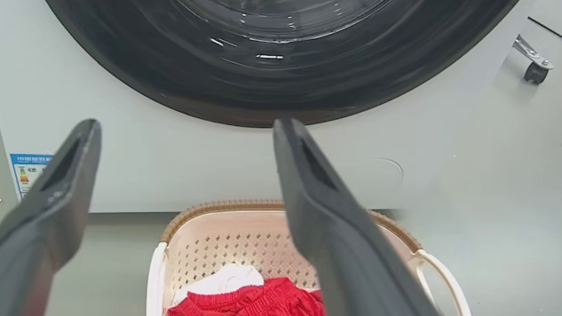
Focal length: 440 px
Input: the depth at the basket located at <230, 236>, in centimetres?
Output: about 52.7 cm
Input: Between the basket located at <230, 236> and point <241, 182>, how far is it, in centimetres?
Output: about 11.0 cm
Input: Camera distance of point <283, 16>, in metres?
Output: about 0.481 m
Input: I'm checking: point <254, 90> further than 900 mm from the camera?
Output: nope
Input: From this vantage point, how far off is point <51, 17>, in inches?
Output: about 15.5 in
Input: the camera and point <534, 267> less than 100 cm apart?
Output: yep
